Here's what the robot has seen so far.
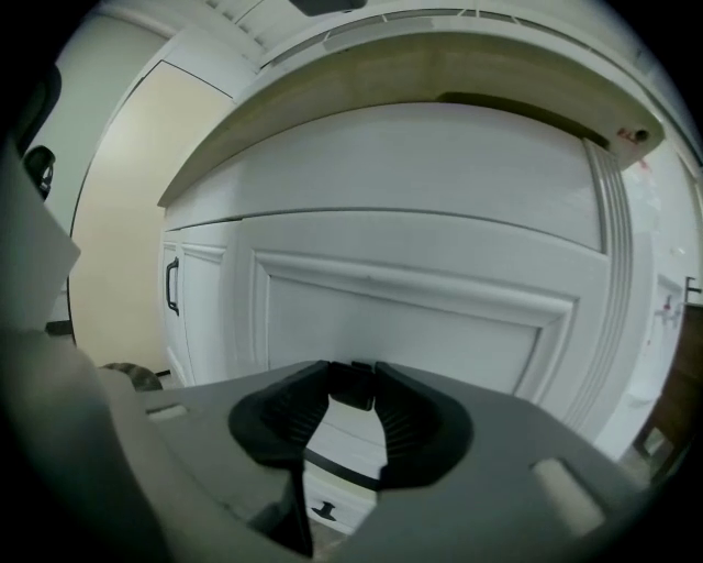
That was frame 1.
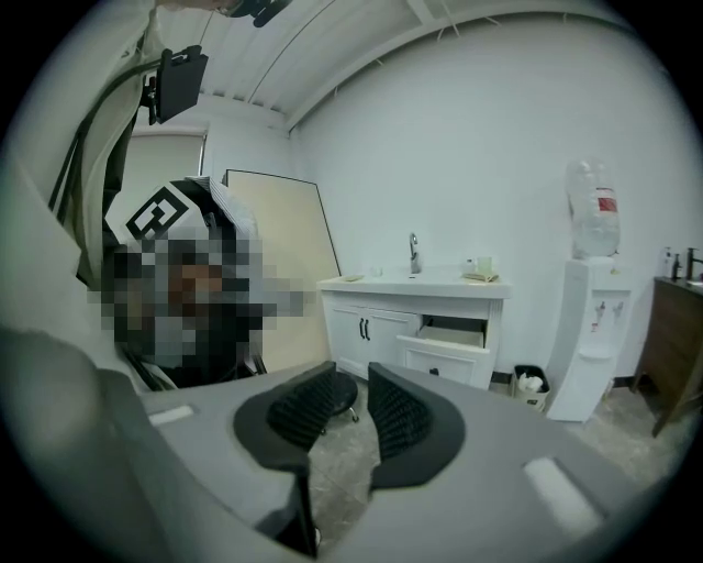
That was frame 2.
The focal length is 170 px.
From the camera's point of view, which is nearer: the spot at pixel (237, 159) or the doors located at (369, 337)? The doors located at (369, 337)
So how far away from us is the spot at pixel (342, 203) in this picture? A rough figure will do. 1434 millimeters
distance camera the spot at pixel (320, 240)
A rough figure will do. 1510 millimeters
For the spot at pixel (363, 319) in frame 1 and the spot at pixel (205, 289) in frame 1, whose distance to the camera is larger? The spot at pixel (205, 289) in frame 1
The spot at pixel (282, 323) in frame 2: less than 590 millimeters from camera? No
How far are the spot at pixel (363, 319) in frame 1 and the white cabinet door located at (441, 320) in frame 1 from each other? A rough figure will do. 42 millimeters
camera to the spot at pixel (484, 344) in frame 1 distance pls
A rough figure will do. 69 millimeters
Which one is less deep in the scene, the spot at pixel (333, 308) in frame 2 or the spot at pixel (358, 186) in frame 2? The spot at pixel (333, 308) in frame 2
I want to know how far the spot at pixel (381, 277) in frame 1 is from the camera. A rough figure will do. 86 millimeters
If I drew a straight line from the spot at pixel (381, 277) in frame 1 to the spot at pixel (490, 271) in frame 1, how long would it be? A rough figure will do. 54 millimeters
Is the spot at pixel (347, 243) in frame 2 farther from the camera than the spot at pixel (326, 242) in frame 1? Yes
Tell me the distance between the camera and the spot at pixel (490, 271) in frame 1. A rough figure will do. 65 millimeters
